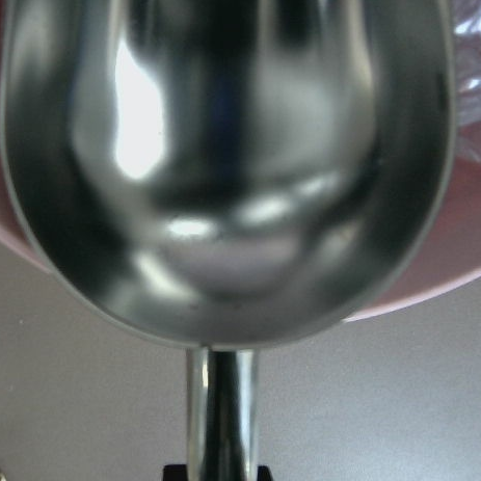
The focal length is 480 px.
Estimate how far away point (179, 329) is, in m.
0.112
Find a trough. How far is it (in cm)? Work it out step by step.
Pixel: (226, 159)
Edge pixels: (26, 231), (425, 231)
Size in the image = 425 − 26 = 399 px
Actual size ≈ 10.4 cm
Depth = focal length × actual size ÷ size in the image = 480 × 10.4 ÷ 399 = 12.5 cm
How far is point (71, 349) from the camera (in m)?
0.233
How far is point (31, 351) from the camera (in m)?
0.231
